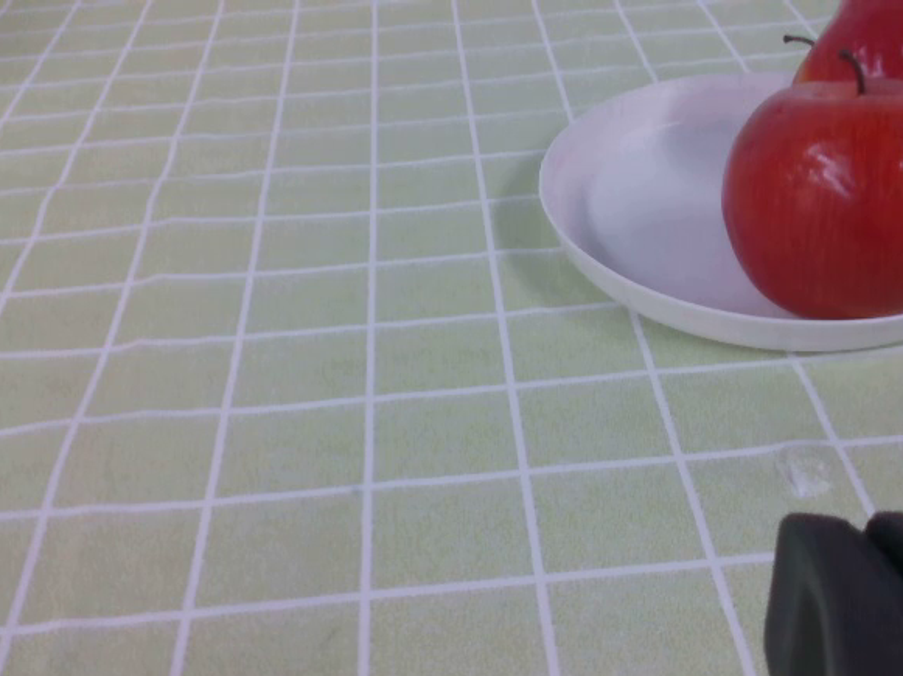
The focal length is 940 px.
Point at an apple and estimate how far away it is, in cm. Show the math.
Pixel: (858, 182)
Endpoints: (808, 317), (898, 80)
Apparent span = √((898 - 808)² + (317 - 80)²) = 254 px
Real span ≈ 8.1 cm
Depth = focal length · real span / apparent span = 940 · 8.1 / 254 = 30.0 cm
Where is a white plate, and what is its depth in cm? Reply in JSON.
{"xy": [630, 177], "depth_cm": 40.9}
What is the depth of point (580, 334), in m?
0.34
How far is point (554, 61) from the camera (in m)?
0.51
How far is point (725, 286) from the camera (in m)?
0.35
